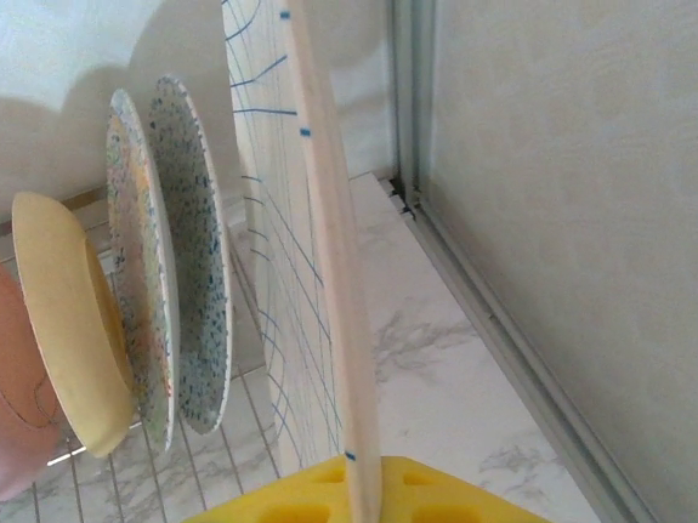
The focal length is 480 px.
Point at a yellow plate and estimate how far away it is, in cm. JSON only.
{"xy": [72, 308], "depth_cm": 28.2}
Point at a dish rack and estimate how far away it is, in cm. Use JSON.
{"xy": [94, 516], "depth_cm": 38.6}
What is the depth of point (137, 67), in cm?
36.6
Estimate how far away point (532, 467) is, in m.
0.38
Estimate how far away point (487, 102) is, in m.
0.39
